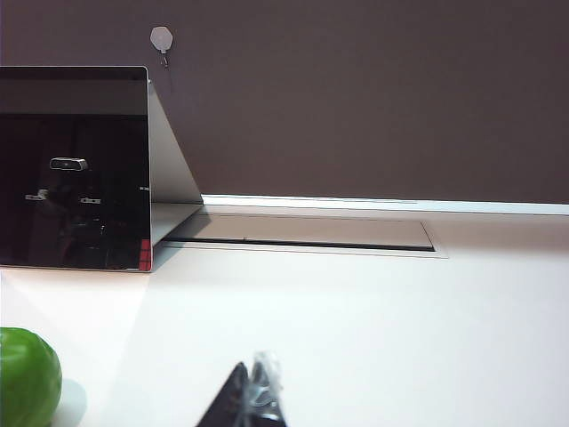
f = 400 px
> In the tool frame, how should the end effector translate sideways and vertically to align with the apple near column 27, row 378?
left by 15.5 centimetres and down by 13.6 centimetres
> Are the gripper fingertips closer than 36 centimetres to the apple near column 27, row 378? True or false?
true
